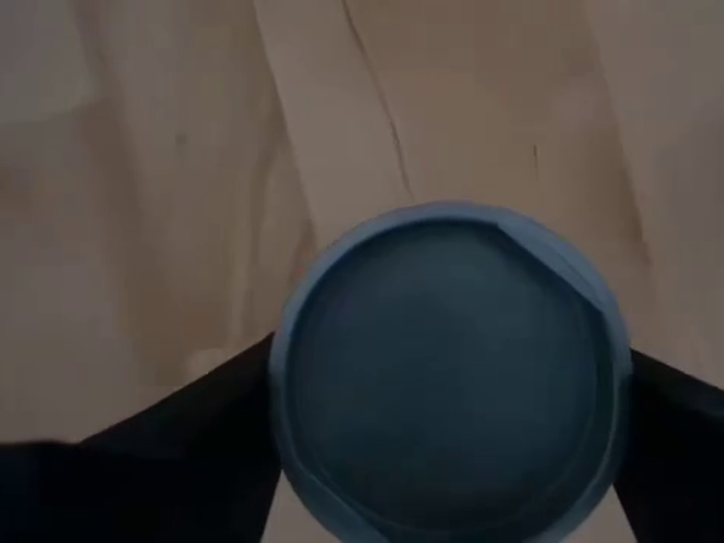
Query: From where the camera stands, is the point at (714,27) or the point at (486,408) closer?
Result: The point at (486,408).
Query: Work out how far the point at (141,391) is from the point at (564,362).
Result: 116 millimetres.
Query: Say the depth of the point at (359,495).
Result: 82 millimetres.
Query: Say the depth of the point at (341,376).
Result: 84 millimetres.
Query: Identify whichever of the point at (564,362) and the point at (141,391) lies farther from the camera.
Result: The point at (141,391).
